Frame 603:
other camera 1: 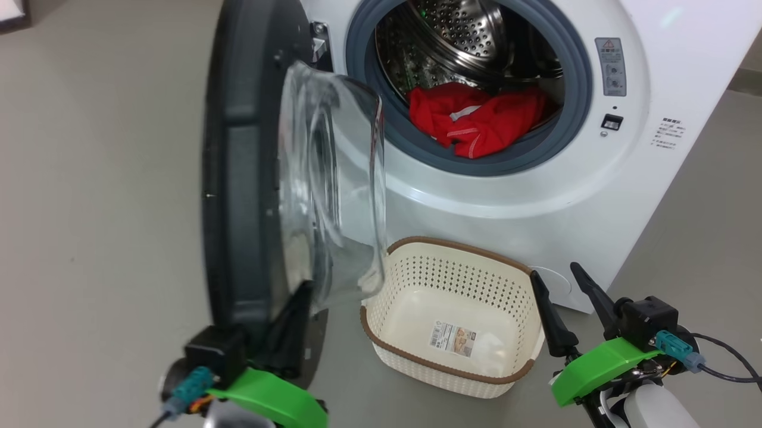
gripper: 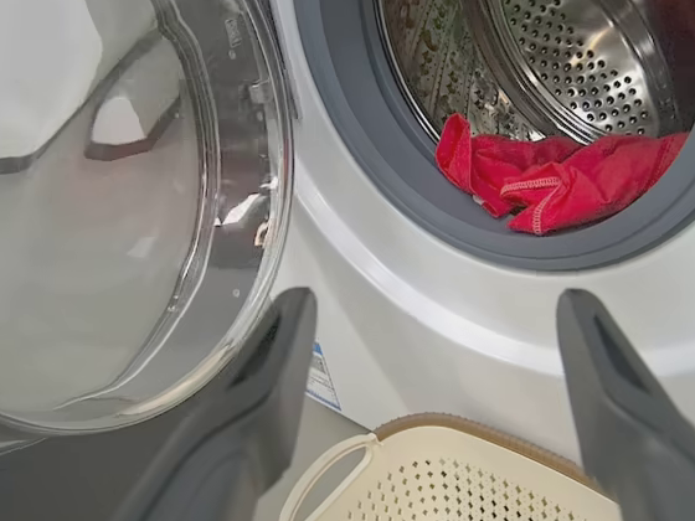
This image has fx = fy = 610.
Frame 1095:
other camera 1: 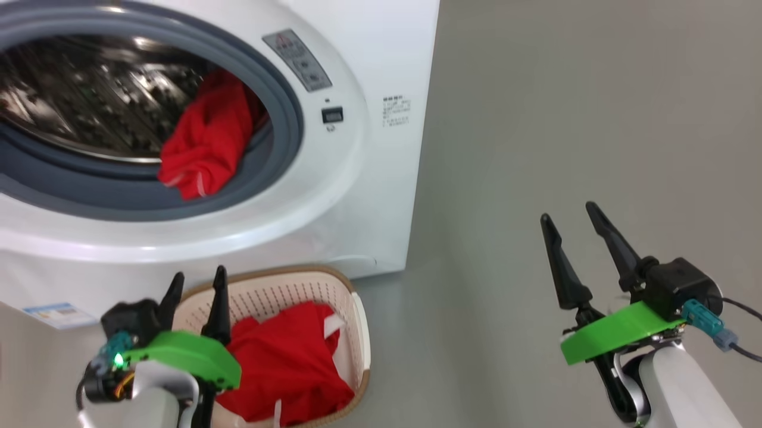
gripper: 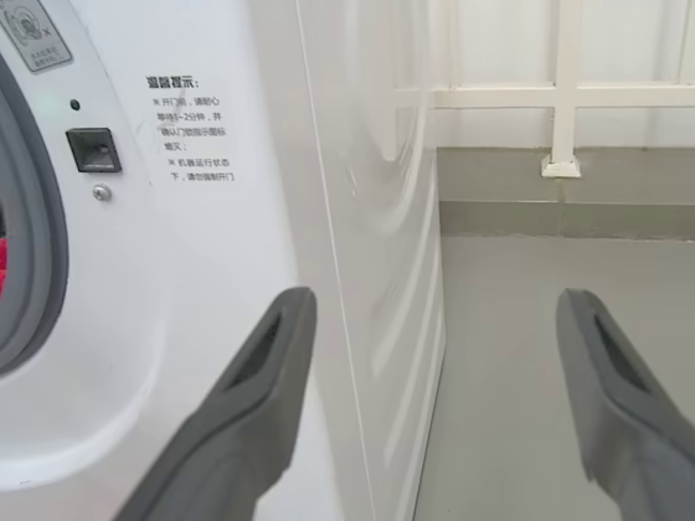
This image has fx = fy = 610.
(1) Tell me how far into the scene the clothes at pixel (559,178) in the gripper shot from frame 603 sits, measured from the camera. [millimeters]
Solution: From the lens, the clothes at pixel (559,178) in the gripper shot from frame 603 is about 451 mm away.
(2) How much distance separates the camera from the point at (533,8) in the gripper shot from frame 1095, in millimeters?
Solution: The camera sees the point at (533,8) in the gripper shot from frame 1095 at a depth of 1164 mm.
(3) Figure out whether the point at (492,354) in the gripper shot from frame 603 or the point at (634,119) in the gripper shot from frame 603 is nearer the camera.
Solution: For the point at (634,119) in the gripper shot from frame 603 versus the point at (492,354) in the gripper shot from frame 603, closer to the camera is the point at (492,354) in the gripper shot from frame 603.
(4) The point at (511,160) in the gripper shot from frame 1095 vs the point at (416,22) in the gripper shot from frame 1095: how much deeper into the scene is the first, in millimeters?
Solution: The depth of the point at (511,160) in the gripper shot from frame 1095 exceeds that of the point at (416,22) in the gripper shot from frame 1095 by 726 mm.
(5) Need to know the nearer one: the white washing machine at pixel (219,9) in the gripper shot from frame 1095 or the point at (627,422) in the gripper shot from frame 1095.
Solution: Comparing the white washing machine at pixel (219,9) in the gripper shot from frame 1095 with the point at (627,422) in the gripper shot from frame 1095, the nearer to the camera is the point at (627,422) in the gripper shot from frame 1095.
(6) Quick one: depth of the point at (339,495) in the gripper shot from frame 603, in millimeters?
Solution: In camera coordinates, the point at (339,495) in the gripper shot from frame 603 has a depth of 532 mm.
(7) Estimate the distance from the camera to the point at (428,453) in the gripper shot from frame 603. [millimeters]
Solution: The camera sees the point at (428,453) in the gripper shot from frame 603 at a depth of 575 mm.
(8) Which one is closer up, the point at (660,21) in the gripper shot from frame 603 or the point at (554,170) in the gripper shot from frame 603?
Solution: When the point at (660,21) in the gripper shot from frame 603 and the point at (554,170) in the gripper shot from frame 603 are compared by distance to the camera, the closer is the point at (554,170) in the gripper shot from frame 603.
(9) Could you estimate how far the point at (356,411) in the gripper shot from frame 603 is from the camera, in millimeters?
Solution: The z-distance from the camera to the point at (356,411) in the gripper shot from frame 603 is 721 mm.
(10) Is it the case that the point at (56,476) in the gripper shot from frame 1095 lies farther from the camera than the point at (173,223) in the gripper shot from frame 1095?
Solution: yep
